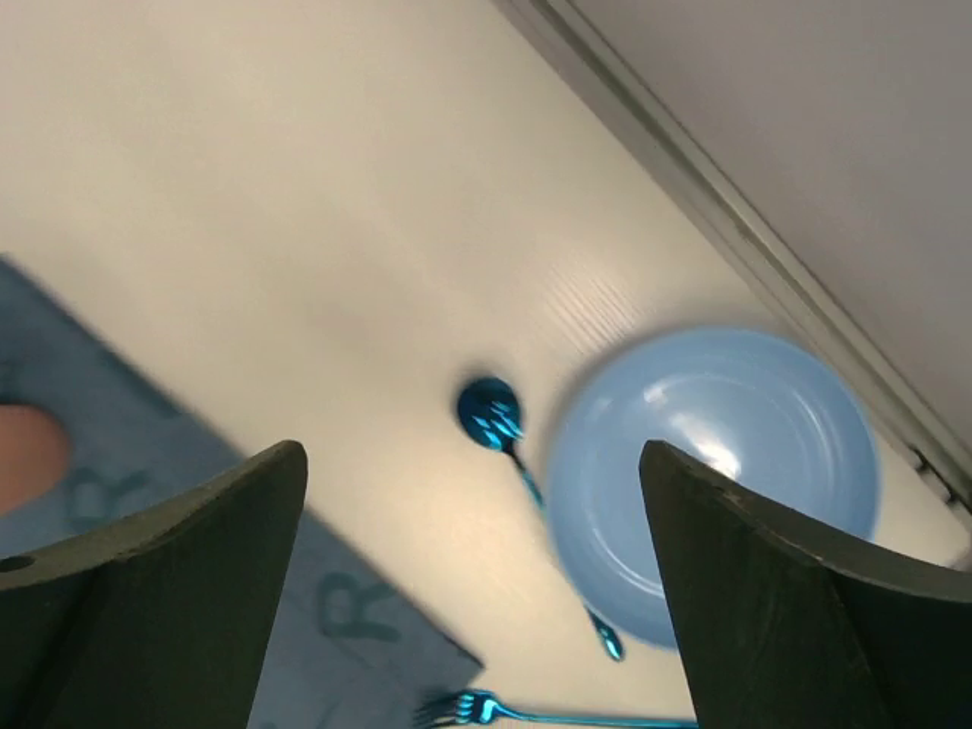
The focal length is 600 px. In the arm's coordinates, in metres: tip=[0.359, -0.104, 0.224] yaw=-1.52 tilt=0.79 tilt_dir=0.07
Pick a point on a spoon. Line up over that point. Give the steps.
Spoon: at (488, 406)
Where the gripper would land: (483, 371)
Error right in the image ~ 0.003 m
Error up in the image ~ -0.020 m
Image right, in the arm's axes = (cos(yaw), sin(yaw)) = (cos(-1.52), sin(-1.52)) = (0.051, -0.999)
Image up, in the arm's axes = (-sin(yaw), cos(yaw)) = (0.999, 0.051)
Move = error right * image right + error up * image up = 0.003 * (0.051, -0.999) + (-0.020) * (0.999, 0.051) = (-0.020, -0.004) m
Target = tip + move = (0.359, -0.104) + (-0.020, -0.004) = (0.339, -0.108) m
Distance to move = sqrt((-0.020)**2 + (-0.004)**2) = 0.02040 m
Lined up before moving (within 0.02 m)? 0.02040 >= 0.02, so no
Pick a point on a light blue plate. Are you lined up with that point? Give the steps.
Light blue plate: at (740, 398)
Where the gripper would land: (483, 371)
Error right in the image ~ 0.159 m
Error up in the image ~ -0.017 m
Image right, in the arm's axes = (cos(yaw), sin(yaw)) = (cos(-1.52), sin(-1.52)) = (0.051, -0.999)
Image up, in the arm's axes = (-sin(yaw), cos(yaw)) = (0.999, 0.051)
Move = error right * image right + error up * image up = 0.159 * (0.051, -0.999) + (-0.017) * (0.999, 0.051) = (-0.009, -0.160) m
Target = tip + move = (0.359, -0.104) + (-0.009, -0.160) = (0.350, -0.264) m
Distance to move = sqrt((-0.009)**2 + (-0.160)**2) = 0.160 m
Lined up (within 0.02 m)? 0.160 >= 0.02, so no
